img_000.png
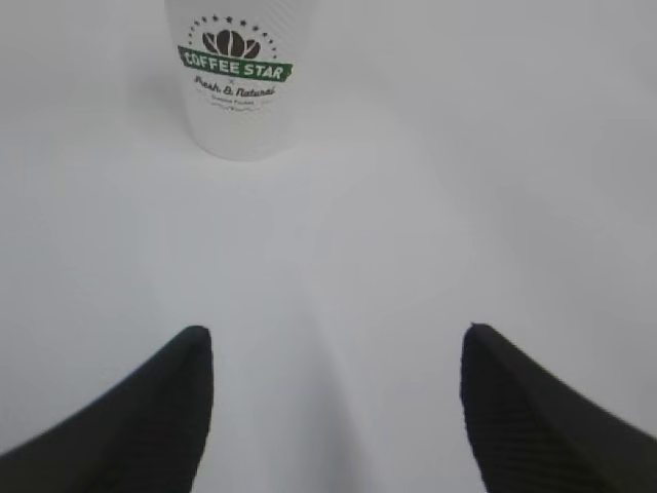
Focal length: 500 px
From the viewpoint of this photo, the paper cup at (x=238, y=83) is 25 cm away.
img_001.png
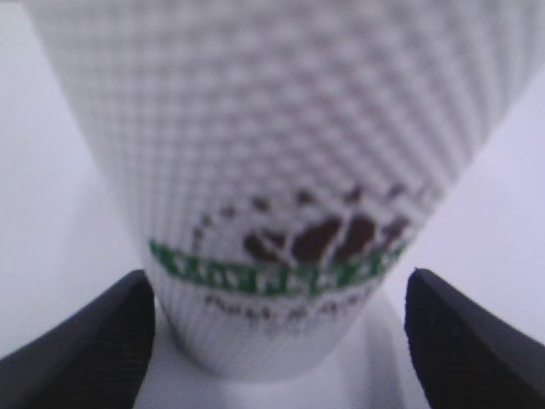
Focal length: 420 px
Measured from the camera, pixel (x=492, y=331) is 8 cm away.
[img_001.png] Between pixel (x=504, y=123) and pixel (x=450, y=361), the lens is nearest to pixel (x=450, y=361).
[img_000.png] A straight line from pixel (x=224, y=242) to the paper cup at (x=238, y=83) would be 8 cm long.
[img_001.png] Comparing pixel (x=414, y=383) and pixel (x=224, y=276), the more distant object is pixel (x=414, y=383).
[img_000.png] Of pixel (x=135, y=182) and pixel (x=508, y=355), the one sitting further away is pixel (x=135, y=182).
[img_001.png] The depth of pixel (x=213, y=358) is 11 cm.
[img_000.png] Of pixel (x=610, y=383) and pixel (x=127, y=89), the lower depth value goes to pixel (x=610, y=383).
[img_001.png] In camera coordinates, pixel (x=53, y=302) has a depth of 13 cm.
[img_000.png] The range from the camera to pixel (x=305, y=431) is 19 cm.
